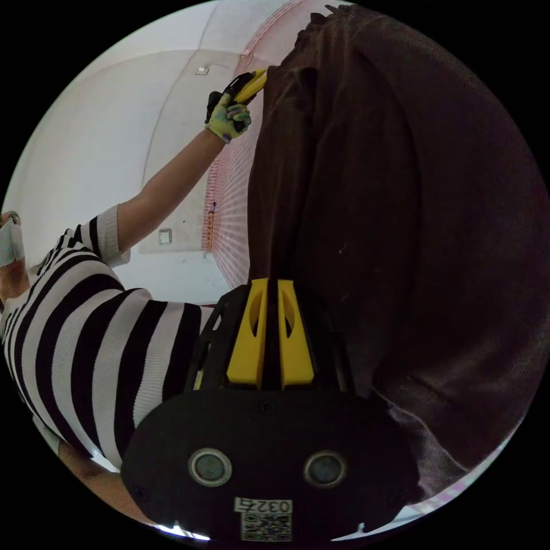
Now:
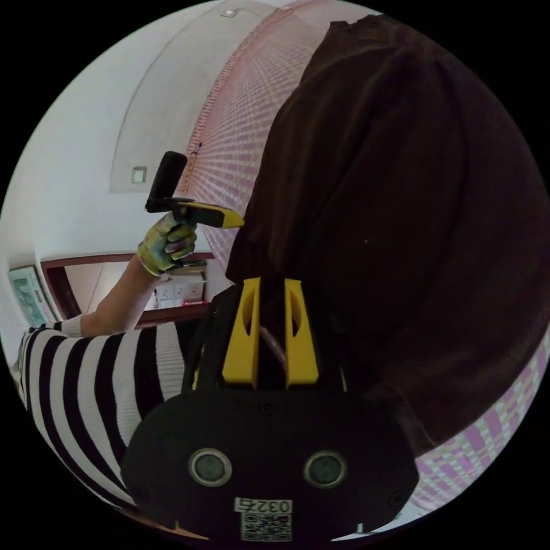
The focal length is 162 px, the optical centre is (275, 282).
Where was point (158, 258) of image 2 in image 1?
moved
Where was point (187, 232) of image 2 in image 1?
moved
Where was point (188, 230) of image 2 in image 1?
moved
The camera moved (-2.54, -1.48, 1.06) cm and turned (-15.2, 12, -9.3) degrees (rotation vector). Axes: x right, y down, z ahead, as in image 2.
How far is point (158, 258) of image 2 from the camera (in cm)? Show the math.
In image 1: it moved, so can't triangulate
Estimated depth: about 22.8 cm
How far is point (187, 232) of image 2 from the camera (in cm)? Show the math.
In image 1: it moved, so can't triangulate
Estimated depth: about 22.3 cm
